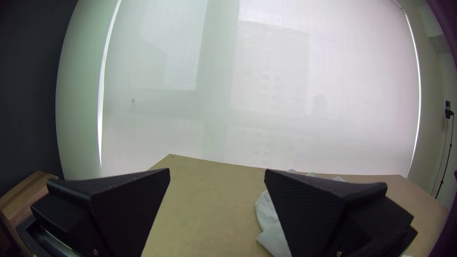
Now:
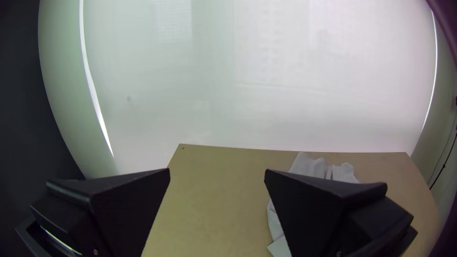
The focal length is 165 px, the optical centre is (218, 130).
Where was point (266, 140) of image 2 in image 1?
[255, 157]
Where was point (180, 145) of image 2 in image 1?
[169, 154]
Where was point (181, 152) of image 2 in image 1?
[170, 159]
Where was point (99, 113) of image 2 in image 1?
[100, 115]
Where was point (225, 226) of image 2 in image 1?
[206, 215]
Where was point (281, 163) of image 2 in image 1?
hidden
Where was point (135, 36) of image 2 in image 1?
[153, 49]
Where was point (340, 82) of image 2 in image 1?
[323, 101]
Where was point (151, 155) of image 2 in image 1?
[138, 166]
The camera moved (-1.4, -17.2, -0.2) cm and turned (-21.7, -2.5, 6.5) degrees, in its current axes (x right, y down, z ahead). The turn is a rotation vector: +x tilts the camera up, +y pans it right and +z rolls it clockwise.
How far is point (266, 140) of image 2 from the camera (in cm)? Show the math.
In image 1: (255, 157)
Lens distortion: small
With the camera's turn undone = (255, 157) rotated by (21.7, 2.5, -6.5) degrees = (263, 89)
Parallax in y = 89 − 140 = -51 px
Pixels from centre = 89 − 130 = -41 px
Depth = (focal length × move down − pixels from centre × move ahead) / parallax = (165 × (-17.2) − (-41) × (-0.2)) / (-51) = (-2838 − 8.2) / (-51) = -2846.2 / (-51) = 55.8 cm
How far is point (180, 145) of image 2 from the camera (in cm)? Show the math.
In image 1: (169, 154)
Lens distortion: small
With the camera's turn undone = (169, 154) rotated by (21.7, 2.5, -6.5) degrees = (176, 96)
Parallax in y = 96 − 145 = -49 px
Pixels from centre = 96 − 130 = -34 px
Depth = (focal length × move down − pixels from centre × move ahead) / parallax = (165 × (-17.2) − (-34) × (-0.2)) / (-49) = (-2838 − 6.8) / (-49) = -2844.8 / (-49) = 58.1 cm
